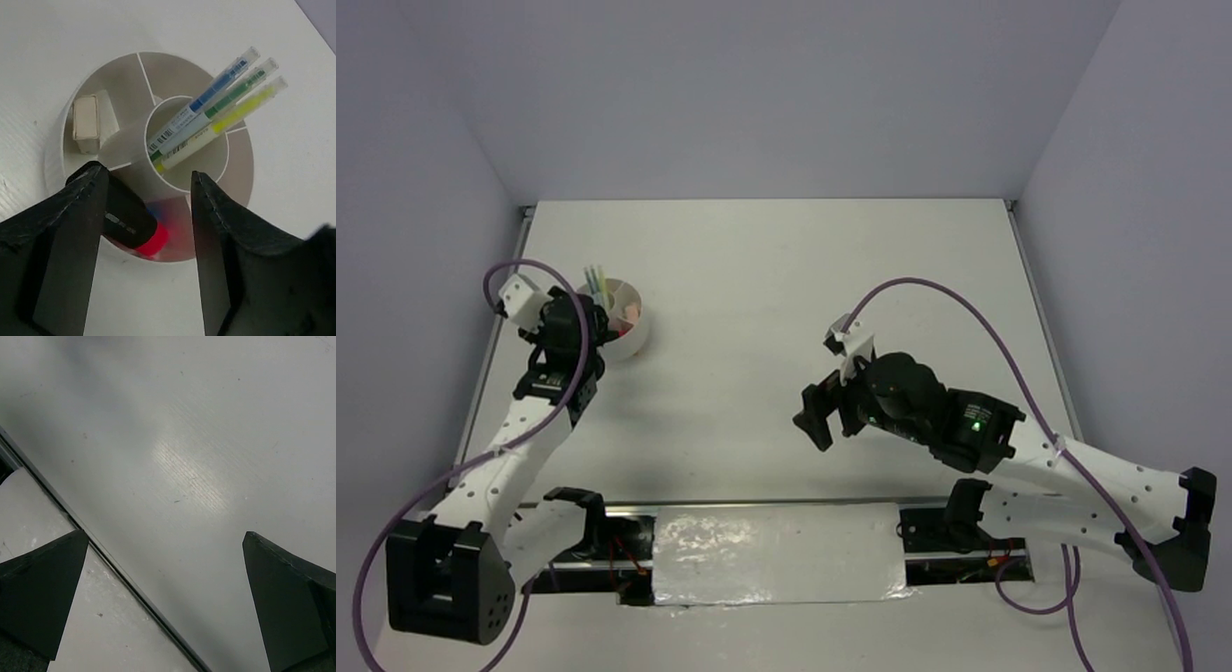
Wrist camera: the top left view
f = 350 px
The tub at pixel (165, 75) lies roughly 6.1 inches from the fingertips.
